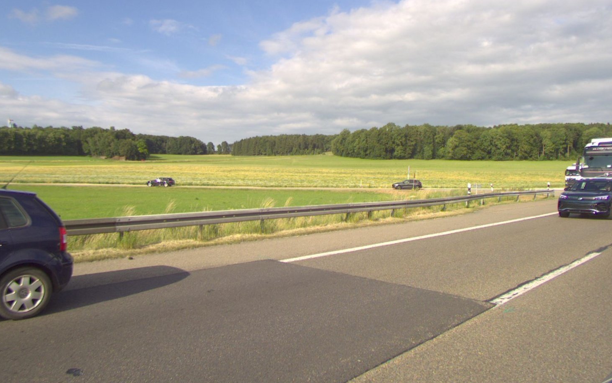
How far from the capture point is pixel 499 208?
23.7 m

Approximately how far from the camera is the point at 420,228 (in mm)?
13502

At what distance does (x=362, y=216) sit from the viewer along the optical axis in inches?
606

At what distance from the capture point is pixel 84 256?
7.75 m

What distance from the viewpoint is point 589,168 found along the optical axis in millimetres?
23973

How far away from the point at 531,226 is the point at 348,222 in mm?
6054

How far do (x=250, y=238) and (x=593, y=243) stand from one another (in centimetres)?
825

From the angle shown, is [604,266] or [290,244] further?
[290,244]

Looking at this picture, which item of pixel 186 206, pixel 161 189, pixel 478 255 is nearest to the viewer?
pixel 478 255

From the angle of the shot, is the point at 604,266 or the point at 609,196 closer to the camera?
the point at 604,266

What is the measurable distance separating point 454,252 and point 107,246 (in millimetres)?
7320

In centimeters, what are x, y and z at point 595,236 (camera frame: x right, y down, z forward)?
(776, 115, 1188)

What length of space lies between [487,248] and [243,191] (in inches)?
2080

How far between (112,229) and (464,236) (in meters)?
9.04

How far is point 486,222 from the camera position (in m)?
15.6

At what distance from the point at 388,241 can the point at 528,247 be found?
10.1ft

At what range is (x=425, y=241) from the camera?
10683 millimetres

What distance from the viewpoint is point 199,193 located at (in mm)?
55448

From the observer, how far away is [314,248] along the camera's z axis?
9.41 meters

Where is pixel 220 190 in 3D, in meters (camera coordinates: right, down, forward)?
(-13.22, -0.22, 63.04)

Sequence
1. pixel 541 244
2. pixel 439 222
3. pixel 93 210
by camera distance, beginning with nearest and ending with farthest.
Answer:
pixel 541 244 < pixel 439 222 < pixel 93 210

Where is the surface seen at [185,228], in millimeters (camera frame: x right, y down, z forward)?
(-2929, 870, 9977)

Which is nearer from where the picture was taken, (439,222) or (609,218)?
(439,222)
